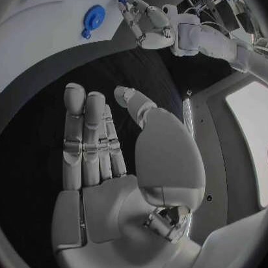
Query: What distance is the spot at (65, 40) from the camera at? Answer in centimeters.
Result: 11.2 cm from the camera.
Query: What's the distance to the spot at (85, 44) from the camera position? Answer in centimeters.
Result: It's about 18.8 cm away.
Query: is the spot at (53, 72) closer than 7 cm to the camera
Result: no
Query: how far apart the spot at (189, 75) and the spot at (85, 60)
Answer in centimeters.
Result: About 317.2 cm apart.
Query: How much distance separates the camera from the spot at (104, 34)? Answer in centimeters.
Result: Depth: 21.5 cm.
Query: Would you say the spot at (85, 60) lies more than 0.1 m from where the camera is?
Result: yes
